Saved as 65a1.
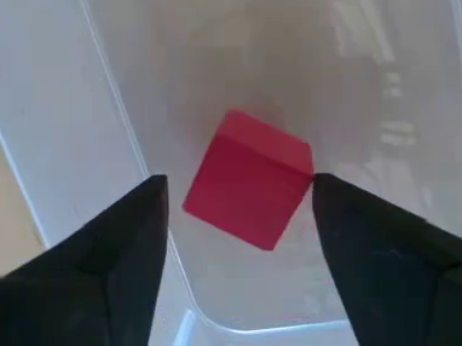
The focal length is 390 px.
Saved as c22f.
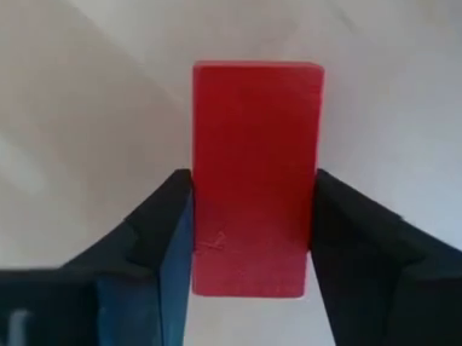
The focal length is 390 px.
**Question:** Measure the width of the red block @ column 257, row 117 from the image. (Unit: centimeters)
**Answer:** roughly 2.9 cm

